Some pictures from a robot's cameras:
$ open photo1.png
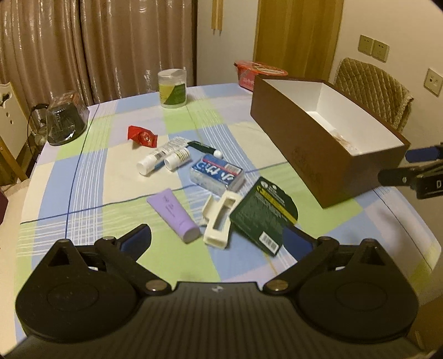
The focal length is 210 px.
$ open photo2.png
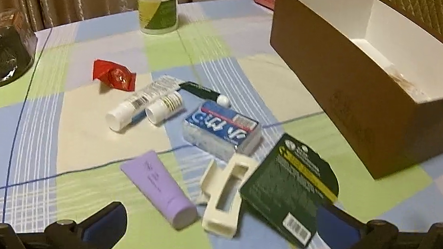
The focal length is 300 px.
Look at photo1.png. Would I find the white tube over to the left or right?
left
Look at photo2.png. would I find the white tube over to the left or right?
left
